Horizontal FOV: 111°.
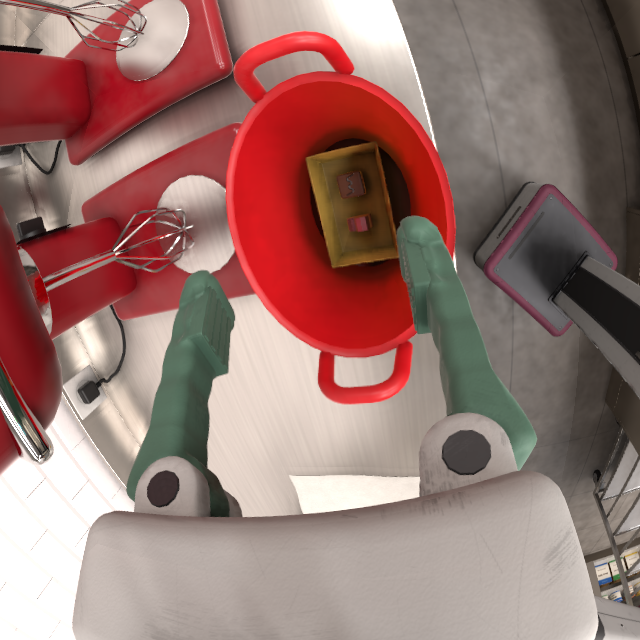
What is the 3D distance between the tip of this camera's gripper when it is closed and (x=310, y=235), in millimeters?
215

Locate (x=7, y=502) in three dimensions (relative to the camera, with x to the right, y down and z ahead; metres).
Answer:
(-0.540, 0.315, 0.322)

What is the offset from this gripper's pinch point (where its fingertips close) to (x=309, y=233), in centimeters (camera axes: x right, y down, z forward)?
(-0.7, -7.1, 20.3)

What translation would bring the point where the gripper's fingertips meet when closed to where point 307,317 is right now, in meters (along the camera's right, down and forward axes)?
(-0.006, 0.017, 0.129)

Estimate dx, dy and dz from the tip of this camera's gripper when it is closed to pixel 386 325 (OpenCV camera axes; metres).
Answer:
(0.056, 0.023, 0.120)

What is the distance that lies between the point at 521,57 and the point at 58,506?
6.111ft

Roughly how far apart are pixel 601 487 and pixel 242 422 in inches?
88.01

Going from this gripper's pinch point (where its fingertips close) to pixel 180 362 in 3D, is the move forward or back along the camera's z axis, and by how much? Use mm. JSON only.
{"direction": "back", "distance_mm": 36}

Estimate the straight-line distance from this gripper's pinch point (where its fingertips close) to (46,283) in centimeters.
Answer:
18.6

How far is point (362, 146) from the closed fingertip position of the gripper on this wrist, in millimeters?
210

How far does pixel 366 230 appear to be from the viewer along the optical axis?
34.6 cm

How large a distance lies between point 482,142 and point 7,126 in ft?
4.243

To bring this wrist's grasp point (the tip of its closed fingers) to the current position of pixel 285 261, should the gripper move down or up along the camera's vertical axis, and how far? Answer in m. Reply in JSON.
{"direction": "up", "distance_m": 0.032}

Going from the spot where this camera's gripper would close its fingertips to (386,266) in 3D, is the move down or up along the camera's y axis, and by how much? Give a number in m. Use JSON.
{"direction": "up", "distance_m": 0.038}

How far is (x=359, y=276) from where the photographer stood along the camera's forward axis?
0.345m

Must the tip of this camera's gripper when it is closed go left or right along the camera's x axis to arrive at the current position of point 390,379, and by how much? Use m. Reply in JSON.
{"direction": "right", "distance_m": 0.050}

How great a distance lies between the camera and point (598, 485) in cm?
131.3

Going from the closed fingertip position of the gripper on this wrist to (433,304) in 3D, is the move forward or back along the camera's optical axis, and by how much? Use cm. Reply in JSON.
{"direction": "back", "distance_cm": 4.4}

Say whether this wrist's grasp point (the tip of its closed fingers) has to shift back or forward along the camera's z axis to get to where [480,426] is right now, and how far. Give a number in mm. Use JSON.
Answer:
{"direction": "back", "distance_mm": 79}

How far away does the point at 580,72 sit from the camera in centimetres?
73.0
